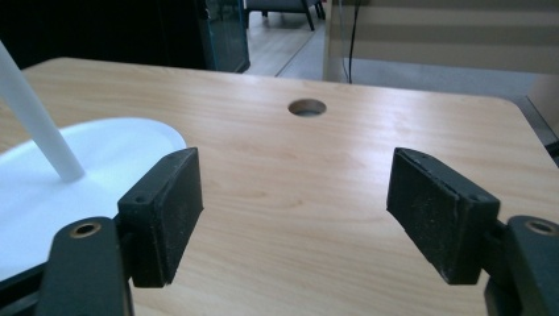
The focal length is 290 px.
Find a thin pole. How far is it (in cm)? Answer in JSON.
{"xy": [33, 121], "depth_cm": 22.3}
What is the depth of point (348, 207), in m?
0.236
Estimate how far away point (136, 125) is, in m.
0.334
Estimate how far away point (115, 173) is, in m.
0.267
